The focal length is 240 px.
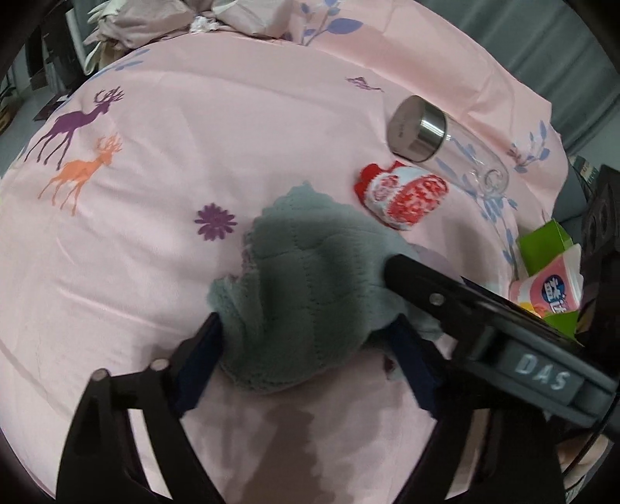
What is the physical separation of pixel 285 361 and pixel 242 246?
65 mm

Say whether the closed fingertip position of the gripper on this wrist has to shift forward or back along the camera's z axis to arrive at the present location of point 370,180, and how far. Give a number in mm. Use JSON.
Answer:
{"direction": "forward", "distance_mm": 25}

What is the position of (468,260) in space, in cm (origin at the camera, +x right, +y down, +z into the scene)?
(14.8, 0.6, 18.8)

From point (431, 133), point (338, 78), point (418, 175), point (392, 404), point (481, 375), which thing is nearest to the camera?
point (481, 375)

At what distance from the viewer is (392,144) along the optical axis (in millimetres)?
212

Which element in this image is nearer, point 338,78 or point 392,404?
point 392,404

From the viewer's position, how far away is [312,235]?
0.129 m

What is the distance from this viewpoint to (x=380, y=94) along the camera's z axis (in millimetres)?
267

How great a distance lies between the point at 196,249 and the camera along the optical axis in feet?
0.390

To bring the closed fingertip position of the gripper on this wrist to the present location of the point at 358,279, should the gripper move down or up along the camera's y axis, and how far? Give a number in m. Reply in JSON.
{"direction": "up", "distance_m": 0.023}

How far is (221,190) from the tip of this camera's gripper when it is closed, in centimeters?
9.3

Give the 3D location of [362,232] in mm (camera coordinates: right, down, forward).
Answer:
(27, -11, 123)

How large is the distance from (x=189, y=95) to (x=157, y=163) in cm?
8.8

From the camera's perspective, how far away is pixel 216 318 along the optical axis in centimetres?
10.1

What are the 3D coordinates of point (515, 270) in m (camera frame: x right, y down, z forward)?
(0.263, 0.021, 0.222)

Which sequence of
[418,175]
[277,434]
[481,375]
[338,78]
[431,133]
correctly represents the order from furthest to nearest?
[338,78], [431,133], [418,175], [277,434], [481,375]

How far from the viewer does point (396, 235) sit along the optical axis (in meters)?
0.130

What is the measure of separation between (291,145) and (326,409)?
180 mm

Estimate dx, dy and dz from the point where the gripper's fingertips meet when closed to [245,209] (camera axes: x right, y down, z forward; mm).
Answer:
(-39, -62, 8)

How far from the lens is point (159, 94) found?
151mm

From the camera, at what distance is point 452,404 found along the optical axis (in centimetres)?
5.4

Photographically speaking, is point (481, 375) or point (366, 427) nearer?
point (481, 375)

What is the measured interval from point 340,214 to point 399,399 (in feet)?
0.391

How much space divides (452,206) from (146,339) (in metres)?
0.274

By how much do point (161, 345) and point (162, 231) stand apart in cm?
6.2

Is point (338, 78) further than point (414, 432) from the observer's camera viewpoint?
Yes

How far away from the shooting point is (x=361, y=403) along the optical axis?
11.1cm
